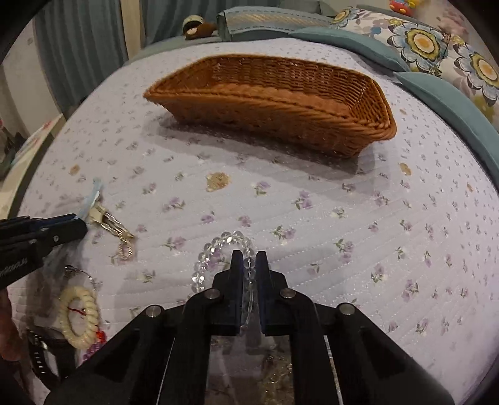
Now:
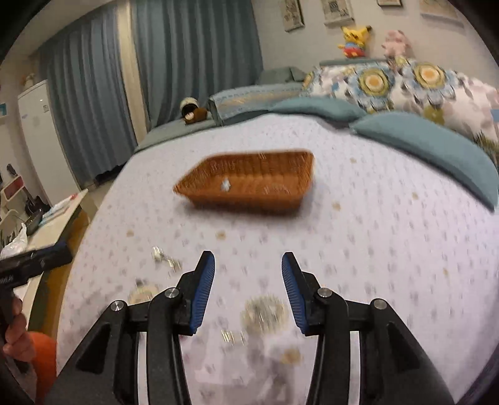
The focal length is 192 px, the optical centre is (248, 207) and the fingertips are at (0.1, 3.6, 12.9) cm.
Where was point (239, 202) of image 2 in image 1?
[254, 122]
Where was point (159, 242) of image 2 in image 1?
[107, 186]
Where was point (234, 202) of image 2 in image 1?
[246, 119]
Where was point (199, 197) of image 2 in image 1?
[185, 103]
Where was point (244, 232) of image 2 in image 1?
[267, 180]
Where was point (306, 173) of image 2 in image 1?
[368, 101]
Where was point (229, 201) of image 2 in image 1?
[237, 118]
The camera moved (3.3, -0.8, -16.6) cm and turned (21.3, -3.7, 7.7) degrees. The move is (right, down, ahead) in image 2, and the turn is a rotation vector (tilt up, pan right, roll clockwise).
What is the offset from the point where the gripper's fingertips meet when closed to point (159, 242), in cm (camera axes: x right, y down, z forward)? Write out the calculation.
Match in image 1: (107, 186)
Lens distortion: too large to triangulate
Depth by eye ≈ 33.4 cm
Right of the camera ≈ -17.0 cm
Down from the camera ≈ 6.7 cm
Offset = (right, down, depth) − fingertips = (-17.0, 6.7, 33.4) − (0.1, 3.6, 12.9) = (-17.1, 3.1, 20.5) cm
Between the fingers? no
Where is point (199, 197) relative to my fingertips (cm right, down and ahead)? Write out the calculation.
Match in image 1: (185, 103)
Lens distortion: too large to triangulate
Depth by eye ≈ 36.8 cm
Right of the camera ≈ -9.6 cm
Down from the camera ≈ -2.0 cm
Offset = (right, down, depth) − fingertips = (-9.6, -2.0, 36.8) − (0.1, 3.6, 12.9) = (-9.7, -5.6, 23.9) cm
Between the fingers? no
